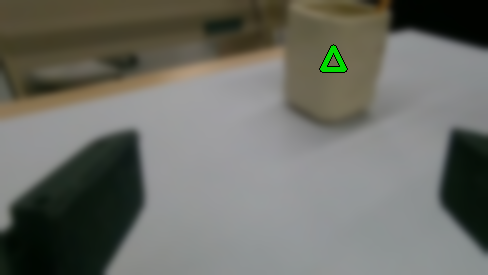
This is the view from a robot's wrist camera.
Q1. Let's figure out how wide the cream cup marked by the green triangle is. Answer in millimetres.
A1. 96 mm

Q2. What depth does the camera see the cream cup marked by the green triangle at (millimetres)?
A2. 296 mm

